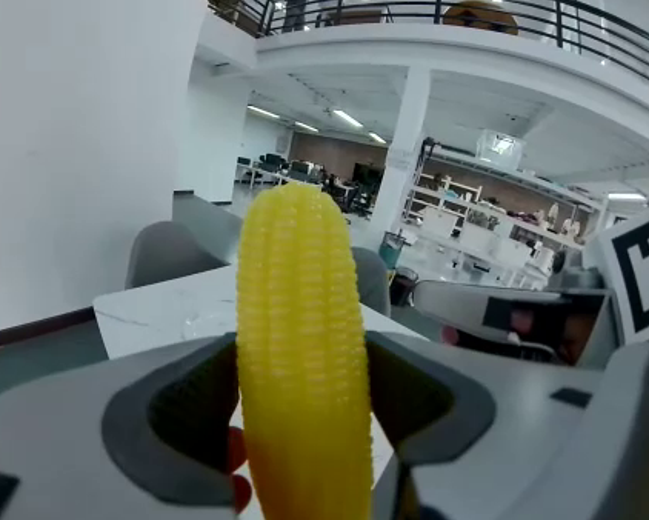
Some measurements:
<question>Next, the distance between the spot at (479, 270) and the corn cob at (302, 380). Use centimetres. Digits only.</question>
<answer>274.3</answer>
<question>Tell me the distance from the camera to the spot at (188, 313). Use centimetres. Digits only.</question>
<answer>54.2</answer>
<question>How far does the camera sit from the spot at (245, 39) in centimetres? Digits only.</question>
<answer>226.4</answer>
